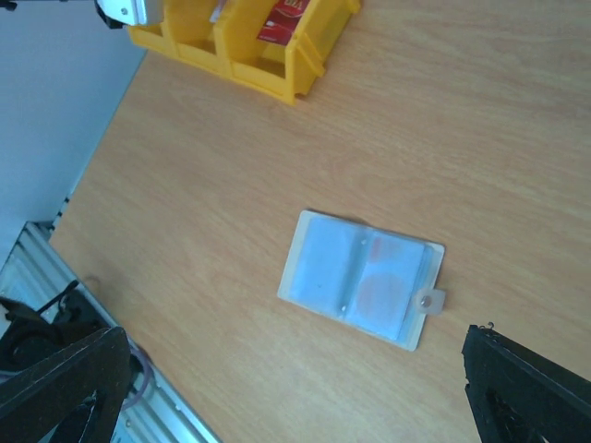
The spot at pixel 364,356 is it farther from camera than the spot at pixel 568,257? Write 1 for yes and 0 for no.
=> 1
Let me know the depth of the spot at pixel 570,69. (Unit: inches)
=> 12.9 inches
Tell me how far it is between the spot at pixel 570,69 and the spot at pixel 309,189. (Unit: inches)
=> 10.8 inches
